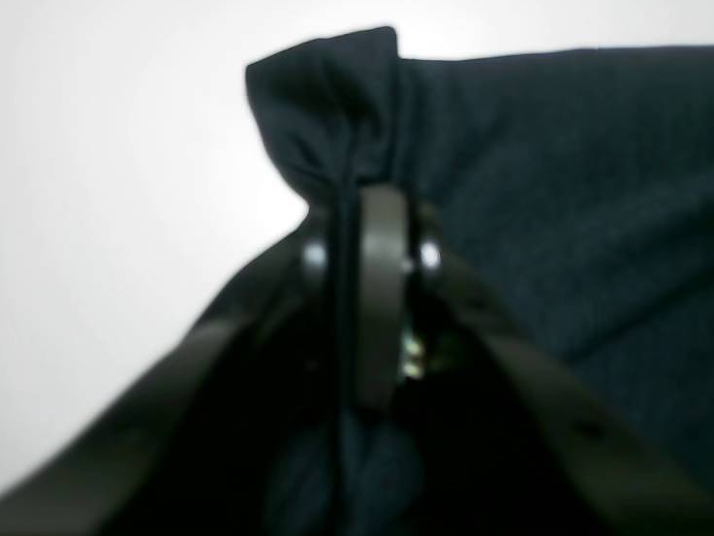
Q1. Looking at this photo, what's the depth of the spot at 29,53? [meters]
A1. 0.155m.

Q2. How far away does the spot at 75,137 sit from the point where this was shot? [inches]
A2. 6.0in.

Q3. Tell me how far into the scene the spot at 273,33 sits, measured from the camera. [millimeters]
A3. 154mm.

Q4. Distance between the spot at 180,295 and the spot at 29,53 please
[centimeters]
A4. 8.6cm.

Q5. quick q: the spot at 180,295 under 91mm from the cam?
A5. No.

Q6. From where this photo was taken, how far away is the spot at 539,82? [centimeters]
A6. 13.9cm.

